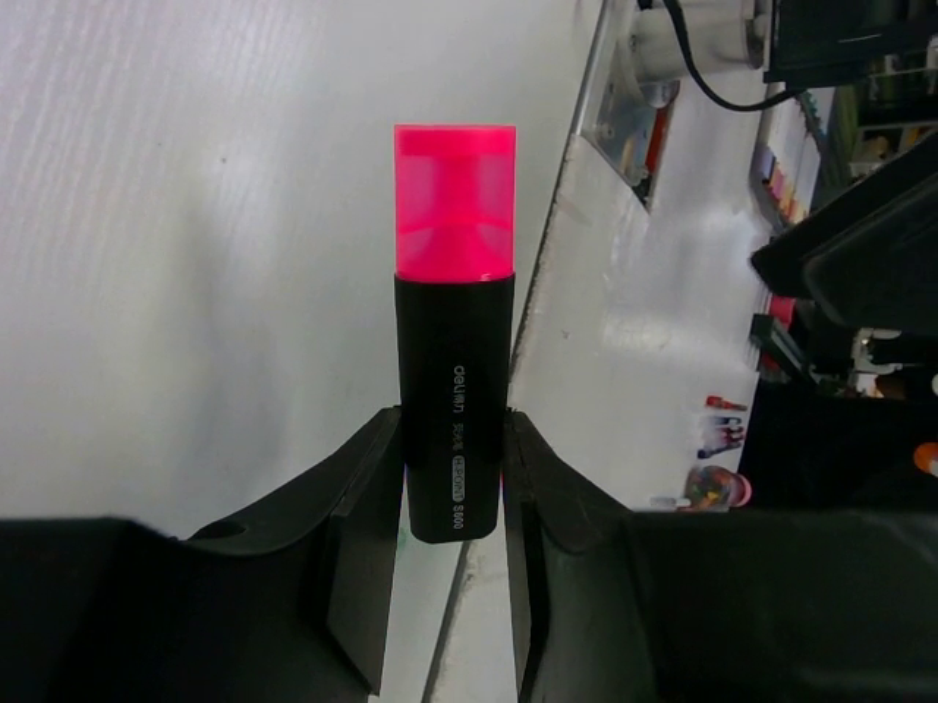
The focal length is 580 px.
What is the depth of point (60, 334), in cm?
16.8
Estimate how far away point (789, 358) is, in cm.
85.6
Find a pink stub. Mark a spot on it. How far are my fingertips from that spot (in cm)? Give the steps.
Where the fingertips would meet: pixel (448, 423), depth ≈ 14.9 cm
Pink stub: pixel (455, 172), depth ≈ 11.4 cm
Ahead = object depth - fingertip depth = 11.4 - 14.9 = -3.5 cm
Right of the fingertips ≈ 0.3 cm
Down from the fingertips ≈ -5.4 cm
Distance = sqrt(ahead^2 + right^2 + down^2) = sqrt((-3.5)^2 + 0.3^2 + (-5.4)^2) = 6.4 cm
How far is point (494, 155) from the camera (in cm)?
11.6
